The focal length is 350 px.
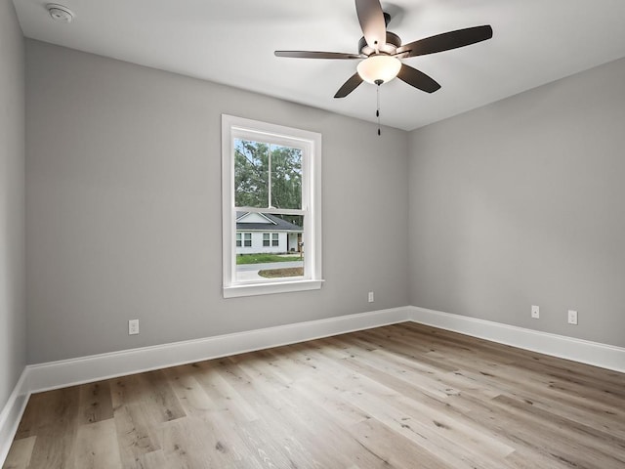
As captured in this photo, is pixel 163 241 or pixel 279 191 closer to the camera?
pixel 163 241

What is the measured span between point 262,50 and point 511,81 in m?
2.39

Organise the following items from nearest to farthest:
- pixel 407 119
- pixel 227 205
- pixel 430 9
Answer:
pixel 430 9
pixel 227 205
pixel 407 119

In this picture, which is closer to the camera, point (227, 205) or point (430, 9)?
point (430, 9)

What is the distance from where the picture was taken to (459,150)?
14.1 feet

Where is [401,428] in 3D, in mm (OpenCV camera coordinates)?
(527, 1144, 2080)

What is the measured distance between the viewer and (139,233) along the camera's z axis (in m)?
3.02

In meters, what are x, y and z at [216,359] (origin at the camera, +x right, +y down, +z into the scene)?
(-0.90, 1.17, 3.30)

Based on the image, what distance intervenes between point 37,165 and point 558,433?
389 centimetres

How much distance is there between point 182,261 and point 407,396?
2.19m

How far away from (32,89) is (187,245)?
1.63 metres

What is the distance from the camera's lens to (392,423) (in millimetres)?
2141

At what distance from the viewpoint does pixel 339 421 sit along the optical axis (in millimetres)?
2172

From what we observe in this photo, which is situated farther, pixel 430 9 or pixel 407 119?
pixel 407 119

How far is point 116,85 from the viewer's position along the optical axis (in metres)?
2.95

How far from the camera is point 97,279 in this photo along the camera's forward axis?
283 centimetres

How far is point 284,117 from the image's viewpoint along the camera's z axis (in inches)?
151

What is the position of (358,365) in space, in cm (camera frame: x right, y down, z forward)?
(41, 117, 313)

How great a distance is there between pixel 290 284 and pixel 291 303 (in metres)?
0.21

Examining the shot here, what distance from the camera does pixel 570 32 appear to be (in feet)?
8.48

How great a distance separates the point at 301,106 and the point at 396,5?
1.81 metres

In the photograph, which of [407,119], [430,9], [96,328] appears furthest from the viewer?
[407,119]

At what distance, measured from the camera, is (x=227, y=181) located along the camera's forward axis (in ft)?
11.4
